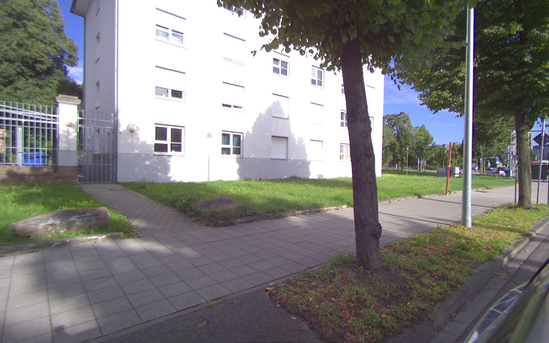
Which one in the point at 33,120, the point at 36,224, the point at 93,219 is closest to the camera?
the point at 36,224

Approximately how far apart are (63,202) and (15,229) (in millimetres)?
2543

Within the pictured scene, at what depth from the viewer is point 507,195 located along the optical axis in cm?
1441

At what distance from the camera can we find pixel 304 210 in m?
7.62

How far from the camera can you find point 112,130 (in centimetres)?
1357

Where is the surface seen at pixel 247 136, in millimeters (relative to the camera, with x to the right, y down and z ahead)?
(-1449, -1847, 17366)

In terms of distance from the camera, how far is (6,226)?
451cm

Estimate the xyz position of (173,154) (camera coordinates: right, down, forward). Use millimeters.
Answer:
(-4954, -661, 14378)

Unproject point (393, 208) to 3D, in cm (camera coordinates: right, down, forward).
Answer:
(393, 123, 910)

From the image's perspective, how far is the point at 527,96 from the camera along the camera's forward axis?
31.6ft

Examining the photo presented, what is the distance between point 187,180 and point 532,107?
14428 millimetres

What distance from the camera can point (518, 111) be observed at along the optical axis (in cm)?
986

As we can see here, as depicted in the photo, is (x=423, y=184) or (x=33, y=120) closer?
(x=33, y=120)

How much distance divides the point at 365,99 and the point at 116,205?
7.04 meters

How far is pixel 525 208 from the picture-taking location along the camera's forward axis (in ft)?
31.3

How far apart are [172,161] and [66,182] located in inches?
179

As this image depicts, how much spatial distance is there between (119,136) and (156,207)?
6.68 metres

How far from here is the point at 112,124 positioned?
1375 centimetres

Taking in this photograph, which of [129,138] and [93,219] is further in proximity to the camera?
[129,138]

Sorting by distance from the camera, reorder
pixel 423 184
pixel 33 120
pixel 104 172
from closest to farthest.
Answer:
pixel 33 120, pixel 104 172, pixel 423 184

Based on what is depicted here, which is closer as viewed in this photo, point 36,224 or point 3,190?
point 36,224

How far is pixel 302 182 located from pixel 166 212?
9.37 m

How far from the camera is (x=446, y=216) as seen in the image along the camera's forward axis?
7.84m
